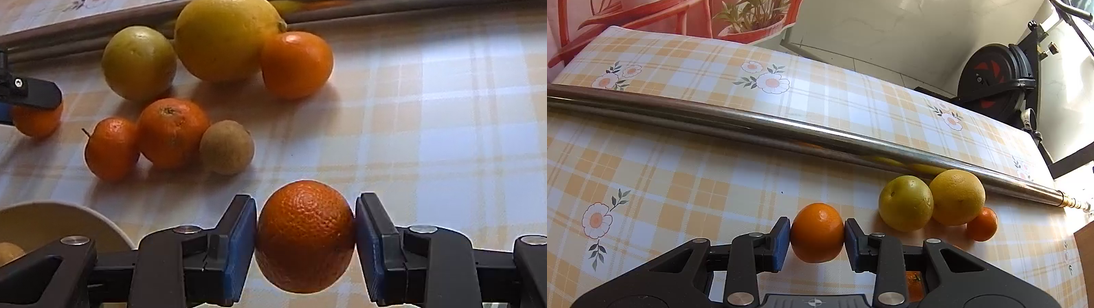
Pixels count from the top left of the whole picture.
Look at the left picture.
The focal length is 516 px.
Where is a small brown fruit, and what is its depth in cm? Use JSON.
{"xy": [226, 148], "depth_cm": 24.1}
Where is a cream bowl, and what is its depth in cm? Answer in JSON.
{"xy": [48, 222], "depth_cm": 22.8}
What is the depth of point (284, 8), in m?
0.32
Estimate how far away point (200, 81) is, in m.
0.31
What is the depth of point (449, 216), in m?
0.20
